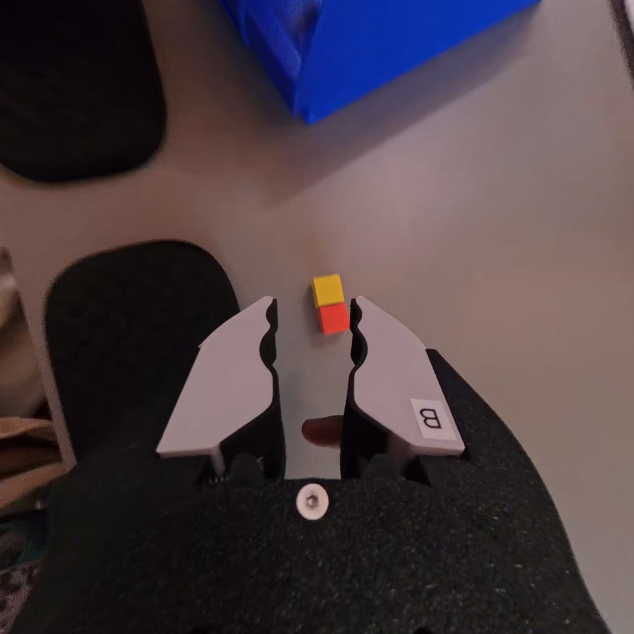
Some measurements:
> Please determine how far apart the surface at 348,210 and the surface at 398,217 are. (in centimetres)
4.4 centimetres
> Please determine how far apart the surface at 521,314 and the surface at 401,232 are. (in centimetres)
12.8 centimetres
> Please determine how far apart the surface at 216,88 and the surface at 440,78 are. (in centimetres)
19.3 centimetres
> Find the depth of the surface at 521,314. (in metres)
0.234 metres
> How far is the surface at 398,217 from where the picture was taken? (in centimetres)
22.7 centimetres
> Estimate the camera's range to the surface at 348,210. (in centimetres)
22.3 centimetres
